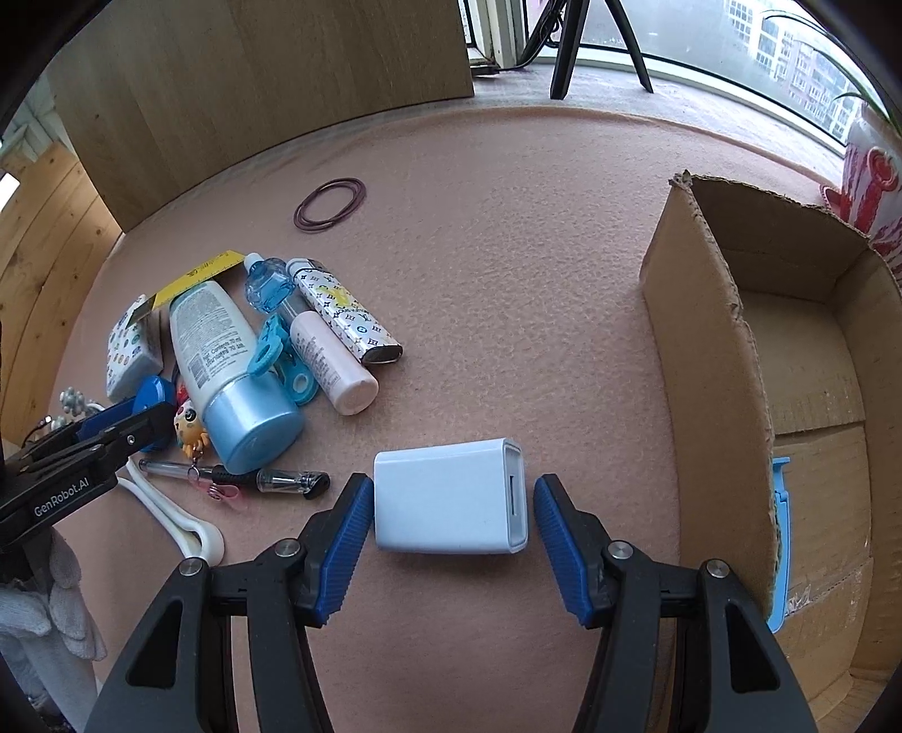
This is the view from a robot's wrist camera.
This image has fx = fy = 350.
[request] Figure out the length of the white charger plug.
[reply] 49 mm
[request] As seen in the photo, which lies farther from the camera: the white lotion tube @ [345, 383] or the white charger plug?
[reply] the white lotion tube
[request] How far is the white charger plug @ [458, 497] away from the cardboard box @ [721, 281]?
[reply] 101 mm
